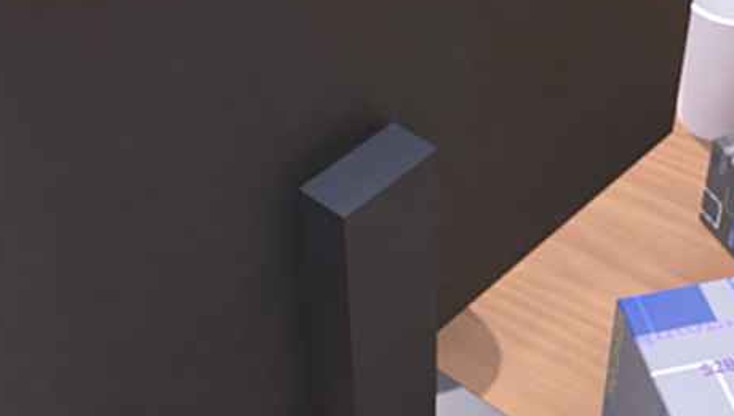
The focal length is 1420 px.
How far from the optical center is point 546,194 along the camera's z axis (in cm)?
74.0

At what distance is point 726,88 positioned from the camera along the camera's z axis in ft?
3.16

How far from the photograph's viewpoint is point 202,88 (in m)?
0.50

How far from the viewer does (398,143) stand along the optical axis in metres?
0.58

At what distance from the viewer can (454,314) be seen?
0.73 metres

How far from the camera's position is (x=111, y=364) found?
1.750 feet
